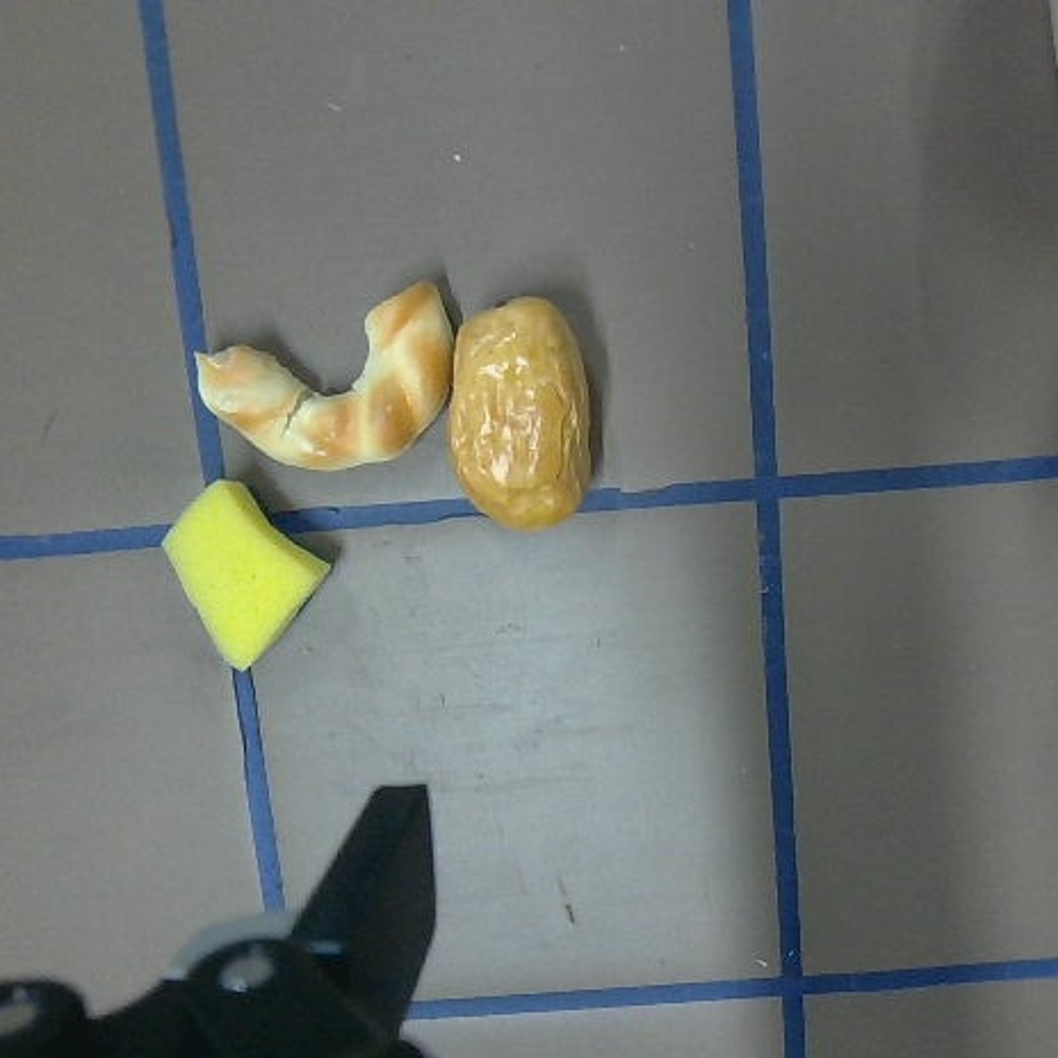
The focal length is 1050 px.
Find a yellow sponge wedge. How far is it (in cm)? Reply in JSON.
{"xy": [247, 571], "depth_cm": 43.0}
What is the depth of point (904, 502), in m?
0.457
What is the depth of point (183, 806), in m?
0.469
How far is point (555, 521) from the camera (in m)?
0.419
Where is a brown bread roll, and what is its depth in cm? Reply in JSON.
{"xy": [521, 411], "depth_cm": 39.6}
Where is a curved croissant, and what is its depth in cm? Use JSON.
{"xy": [347, 429], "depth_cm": 42.0}
